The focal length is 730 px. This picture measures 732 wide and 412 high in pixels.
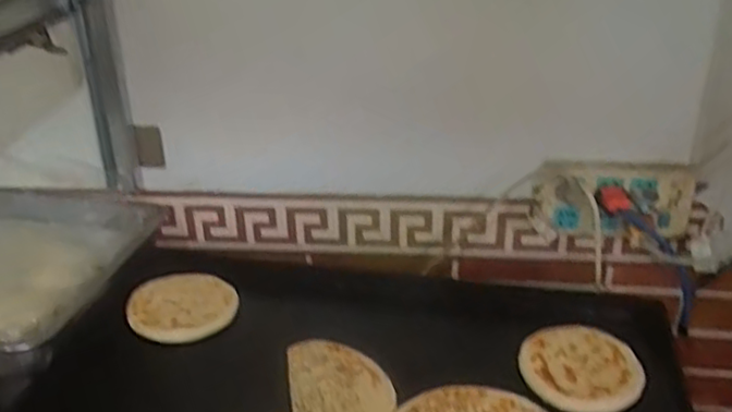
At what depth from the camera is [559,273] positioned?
3.393 ft

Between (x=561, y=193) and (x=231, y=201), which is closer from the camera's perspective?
(x=561, y=193)

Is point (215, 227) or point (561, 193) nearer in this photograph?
point (561, 193)

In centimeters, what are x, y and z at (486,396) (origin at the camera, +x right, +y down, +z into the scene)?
(12.1, 19.2, 73.3)

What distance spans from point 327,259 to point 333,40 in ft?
1.03

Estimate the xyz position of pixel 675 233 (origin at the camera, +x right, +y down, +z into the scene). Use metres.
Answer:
(0.410, 0.037, 0.961)

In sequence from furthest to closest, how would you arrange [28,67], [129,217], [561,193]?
[129,217], [561,193], [28,67]

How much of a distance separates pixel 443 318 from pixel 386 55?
378 mm

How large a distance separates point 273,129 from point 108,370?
419 mm

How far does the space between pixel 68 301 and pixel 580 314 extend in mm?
612

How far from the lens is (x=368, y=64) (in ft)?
3.46

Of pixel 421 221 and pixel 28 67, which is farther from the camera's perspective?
pixel 421 221

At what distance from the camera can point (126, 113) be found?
1043mm

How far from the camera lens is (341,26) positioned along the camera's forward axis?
101.9 cm

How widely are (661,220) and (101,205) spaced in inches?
30.67

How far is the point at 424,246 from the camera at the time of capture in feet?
3.44

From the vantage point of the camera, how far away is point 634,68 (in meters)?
1.17

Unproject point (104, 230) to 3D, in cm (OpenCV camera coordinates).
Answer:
(-38.3, 3.6, 106.5)

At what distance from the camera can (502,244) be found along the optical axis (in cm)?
103.9

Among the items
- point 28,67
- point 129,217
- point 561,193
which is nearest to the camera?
point 28,67

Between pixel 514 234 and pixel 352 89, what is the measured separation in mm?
320

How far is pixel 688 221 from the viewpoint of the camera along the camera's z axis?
37.55 inches

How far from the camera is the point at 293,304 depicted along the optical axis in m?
1.00
